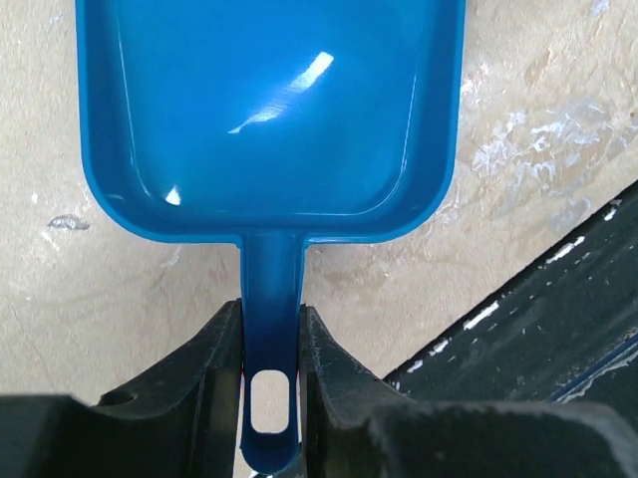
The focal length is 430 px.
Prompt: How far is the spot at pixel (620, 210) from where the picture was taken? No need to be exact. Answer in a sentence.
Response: The spot at pixel (620, 210) sits 189mm from the camera.

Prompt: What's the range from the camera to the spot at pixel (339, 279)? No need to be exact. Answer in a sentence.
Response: The range from the camera to the spot at pixel (339, 279) is 181mm.

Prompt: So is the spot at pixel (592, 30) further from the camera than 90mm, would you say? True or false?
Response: true

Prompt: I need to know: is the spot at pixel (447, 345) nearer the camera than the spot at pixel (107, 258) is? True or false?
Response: false

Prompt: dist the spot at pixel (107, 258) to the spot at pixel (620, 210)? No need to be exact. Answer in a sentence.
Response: The estimated distance from the spot at pixel (620, 210) to the spot at pixel (107, 258) is 214mm.

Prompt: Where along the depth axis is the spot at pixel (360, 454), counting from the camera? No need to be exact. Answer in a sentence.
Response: In camera coordinates, the spot at pixel (360, 454) has a depth of 44mm.

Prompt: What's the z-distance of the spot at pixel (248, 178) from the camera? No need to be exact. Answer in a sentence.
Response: The range from the camera to the spot at pixel (248, 178) is 152mm.

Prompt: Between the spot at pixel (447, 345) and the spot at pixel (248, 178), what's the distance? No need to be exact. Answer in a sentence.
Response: The distance separating the spot at pixel (447, 345) and the spot at pixel (248, 178) is roughly 116mm.

